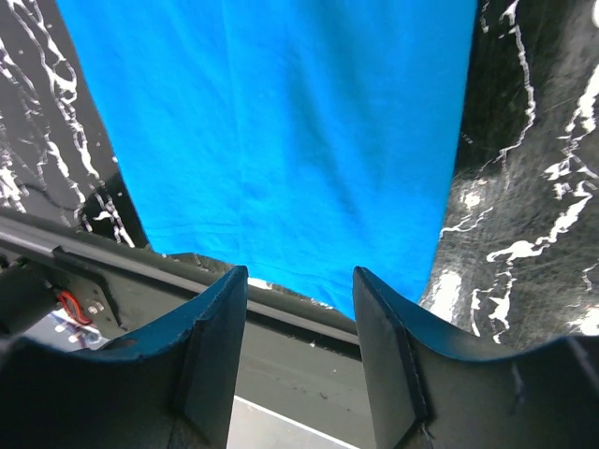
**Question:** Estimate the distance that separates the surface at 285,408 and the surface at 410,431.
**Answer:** 29.2 cm.

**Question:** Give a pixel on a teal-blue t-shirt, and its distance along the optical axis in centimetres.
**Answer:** 281,122, 17.7 cm

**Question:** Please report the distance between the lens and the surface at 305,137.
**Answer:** 17.6 cm.

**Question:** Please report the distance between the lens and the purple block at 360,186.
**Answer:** Not in this picture.

